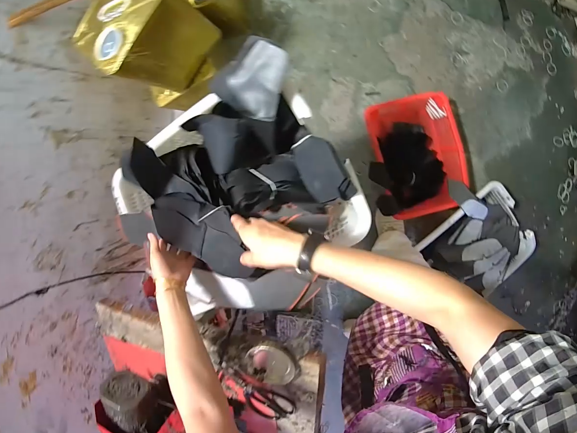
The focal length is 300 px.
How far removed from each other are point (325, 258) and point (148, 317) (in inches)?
15.67

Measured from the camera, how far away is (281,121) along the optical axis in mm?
476

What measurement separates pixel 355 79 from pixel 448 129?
377mm

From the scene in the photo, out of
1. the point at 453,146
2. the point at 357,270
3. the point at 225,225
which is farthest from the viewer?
the point at 453,146

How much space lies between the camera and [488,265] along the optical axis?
2.944 feet

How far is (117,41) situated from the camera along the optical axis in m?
0.485

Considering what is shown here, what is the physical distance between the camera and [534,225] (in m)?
0.940

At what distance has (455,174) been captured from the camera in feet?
3.001

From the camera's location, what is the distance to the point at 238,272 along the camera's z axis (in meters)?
0.487

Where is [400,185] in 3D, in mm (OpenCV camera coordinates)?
(372, -101, 943)

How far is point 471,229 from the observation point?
0.941 meters

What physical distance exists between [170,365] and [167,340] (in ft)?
0.134

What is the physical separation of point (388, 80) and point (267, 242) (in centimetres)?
86.7

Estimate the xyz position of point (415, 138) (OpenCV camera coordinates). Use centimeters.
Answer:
(45.0, -27.8, 97.3)

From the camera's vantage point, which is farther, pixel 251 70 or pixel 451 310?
pixel 251 70

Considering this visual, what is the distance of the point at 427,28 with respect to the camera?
87.0 centimetres

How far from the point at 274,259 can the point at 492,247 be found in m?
0.912

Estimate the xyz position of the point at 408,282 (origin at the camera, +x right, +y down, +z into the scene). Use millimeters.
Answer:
(129, 73, 302)

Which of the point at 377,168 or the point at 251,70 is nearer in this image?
the point at 251,70

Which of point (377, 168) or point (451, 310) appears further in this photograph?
point (377, 168)

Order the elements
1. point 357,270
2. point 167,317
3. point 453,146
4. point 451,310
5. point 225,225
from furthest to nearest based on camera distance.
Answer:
point 453,146, point 225,225, point 167,317, point 357,270, point 451,310

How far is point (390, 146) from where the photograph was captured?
969 millimetres

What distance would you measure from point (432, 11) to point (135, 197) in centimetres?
117.7
